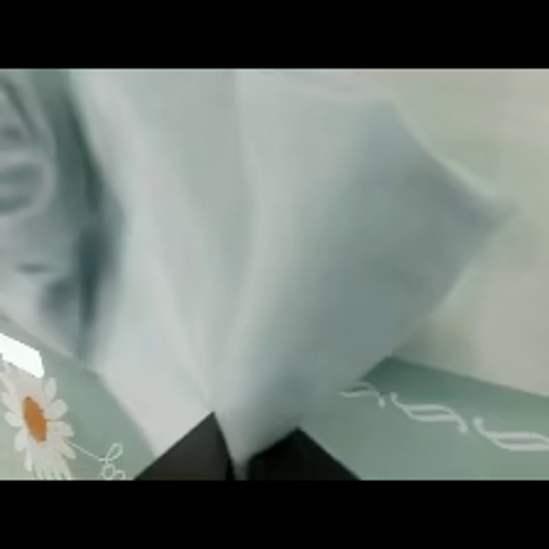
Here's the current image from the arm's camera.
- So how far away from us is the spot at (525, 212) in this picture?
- Approximately 18.1 centimetres
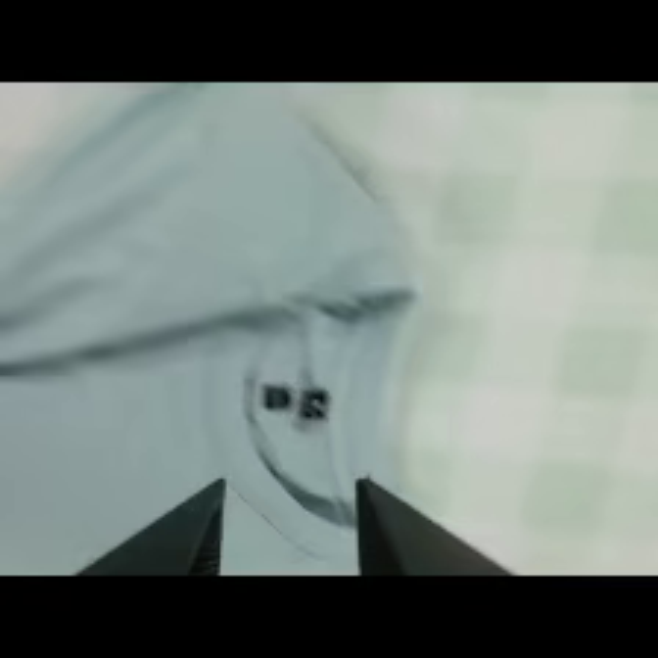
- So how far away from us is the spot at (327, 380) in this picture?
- Approximately 37.9 centimetres
